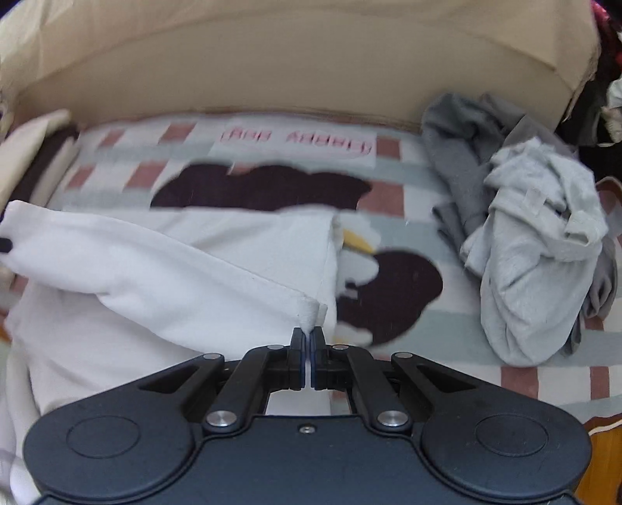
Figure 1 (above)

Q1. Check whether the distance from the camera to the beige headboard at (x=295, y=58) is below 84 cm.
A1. Yes

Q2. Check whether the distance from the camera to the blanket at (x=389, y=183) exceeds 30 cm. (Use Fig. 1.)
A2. Yes

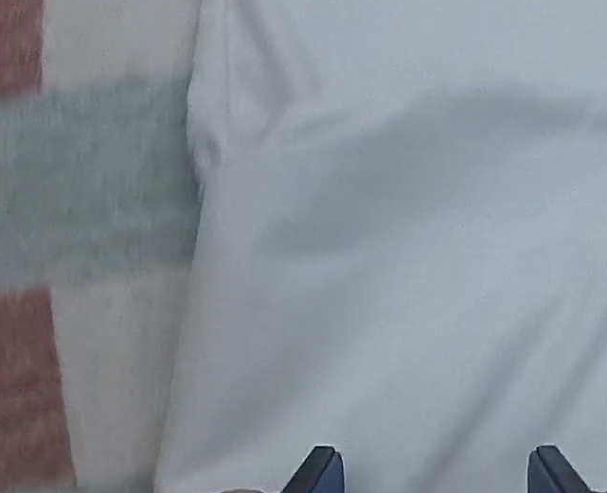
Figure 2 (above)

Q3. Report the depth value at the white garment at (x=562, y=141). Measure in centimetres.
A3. ~23.2 cm

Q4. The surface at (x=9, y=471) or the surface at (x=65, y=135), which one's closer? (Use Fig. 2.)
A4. The surface at (x=9, y=471)

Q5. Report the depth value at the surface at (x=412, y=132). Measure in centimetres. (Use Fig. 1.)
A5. ~49.7 cm

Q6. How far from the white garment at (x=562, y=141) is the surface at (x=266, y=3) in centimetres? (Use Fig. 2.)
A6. ~11.2 cm

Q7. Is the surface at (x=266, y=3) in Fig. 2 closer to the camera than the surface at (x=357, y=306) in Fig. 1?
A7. Yes

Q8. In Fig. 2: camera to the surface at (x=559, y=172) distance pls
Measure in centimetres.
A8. ~22.8 cm

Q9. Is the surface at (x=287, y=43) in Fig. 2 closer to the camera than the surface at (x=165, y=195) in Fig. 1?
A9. Yes

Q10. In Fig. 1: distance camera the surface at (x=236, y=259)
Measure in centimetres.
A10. ~28.4 cm

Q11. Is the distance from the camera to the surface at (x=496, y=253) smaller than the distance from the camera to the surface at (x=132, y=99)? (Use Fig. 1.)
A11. Yes

